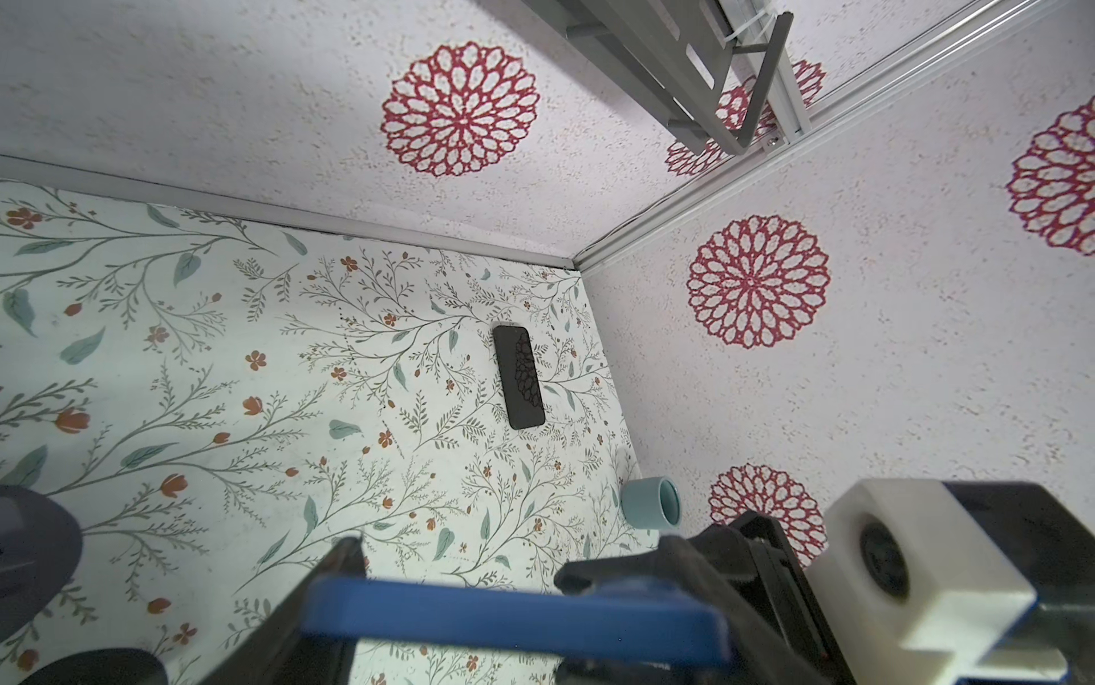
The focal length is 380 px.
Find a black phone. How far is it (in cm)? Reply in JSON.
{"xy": [520, 377], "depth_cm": 56.3}
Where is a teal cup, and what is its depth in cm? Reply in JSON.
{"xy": [652, 503], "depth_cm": 61.0}
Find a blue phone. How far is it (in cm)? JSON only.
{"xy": [504, 617], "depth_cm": 5.4}
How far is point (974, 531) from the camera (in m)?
0.107
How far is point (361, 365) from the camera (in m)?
0.413
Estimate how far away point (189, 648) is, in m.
0.267
